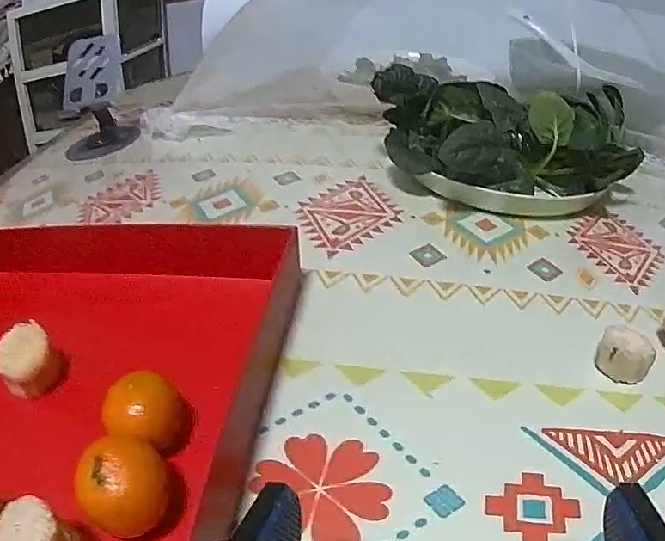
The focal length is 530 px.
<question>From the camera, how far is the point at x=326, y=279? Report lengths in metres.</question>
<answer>The range from the camera to the point at x=326, y=279 is 0.294 metres.</answer>
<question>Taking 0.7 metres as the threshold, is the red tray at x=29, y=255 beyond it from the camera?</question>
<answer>no</answer>
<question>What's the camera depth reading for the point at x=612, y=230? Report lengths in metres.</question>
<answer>From the viewpoint of this photo, the point at x=612, y=230 is 0.336 metres away.</answer>
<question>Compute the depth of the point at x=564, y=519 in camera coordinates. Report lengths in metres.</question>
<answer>The camera depth at the point at x=564, y=519 is 0.166 metres.</answer>
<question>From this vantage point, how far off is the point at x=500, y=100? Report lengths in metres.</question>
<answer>The z-distance from the camera to the point at x=500, y=100 is 0.349 metres.</answer>
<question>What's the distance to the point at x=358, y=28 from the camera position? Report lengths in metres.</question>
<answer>The range from the camera to the point at x=358, y=28 is 0.514 metres.</answer>
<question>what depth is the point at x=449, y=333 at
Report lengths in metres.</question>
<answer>The point at x=449, y=333 is at a depth of 0.254 metres.</answer>
